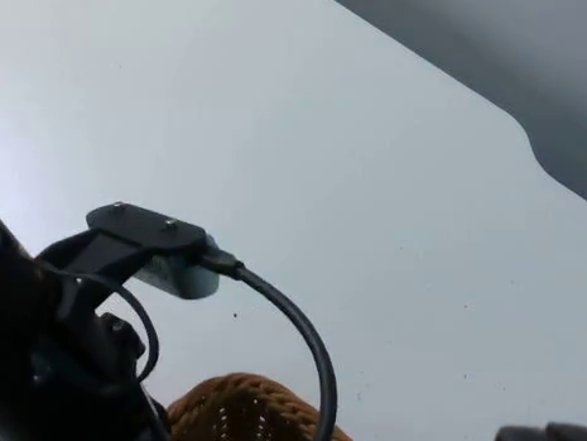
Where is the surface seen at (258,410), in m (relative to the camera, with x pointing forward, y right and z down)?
(0.385, -0.018, 0.096)

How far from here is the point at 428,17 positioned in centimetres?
69.6

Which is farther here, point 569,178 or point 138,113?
point 569,178

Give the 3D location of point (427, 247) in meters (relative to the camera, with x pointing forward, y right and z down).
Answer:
(0.521, 0.089, 0.018)

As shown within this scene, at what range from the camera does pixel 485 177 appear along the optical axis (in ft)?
1.845

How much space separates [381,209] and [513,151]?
11.6 centimetres

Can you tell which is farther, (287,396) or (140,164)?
(140,164)

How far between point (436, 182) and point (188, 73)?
20.6 cm

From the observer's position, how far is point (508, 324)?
0.490 m

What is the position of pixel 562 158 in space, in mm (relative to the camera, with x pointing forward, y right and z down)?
(666, 224, -51)

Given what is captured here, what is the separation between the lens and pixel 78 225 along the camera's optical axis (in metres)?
0.504

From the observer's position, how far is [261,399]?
380mm

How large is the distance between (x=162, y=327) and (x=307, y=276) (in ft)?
0.328

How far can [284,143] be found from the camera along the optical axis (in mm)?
566

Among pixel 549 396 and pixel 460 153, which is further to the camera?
pixel 460 153

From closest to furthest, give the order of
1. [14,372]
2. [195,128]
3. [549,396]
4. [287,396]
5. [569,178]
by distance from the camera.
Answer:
[14,372], [287,396], [549,396], [195,128], [569,178]

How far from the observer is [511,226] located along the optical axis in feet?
1.765

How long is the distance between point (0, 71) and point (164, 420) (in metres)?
0.357

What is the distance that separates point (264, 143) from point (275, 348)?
0.550 ft

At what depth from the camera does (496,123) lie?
0.597 m

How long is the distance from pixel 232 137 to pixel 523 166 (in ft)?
0.691

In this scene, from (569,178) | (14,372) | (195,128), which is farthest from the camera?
(569,178)

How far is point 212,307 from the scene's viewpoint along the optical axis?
47.7 cm
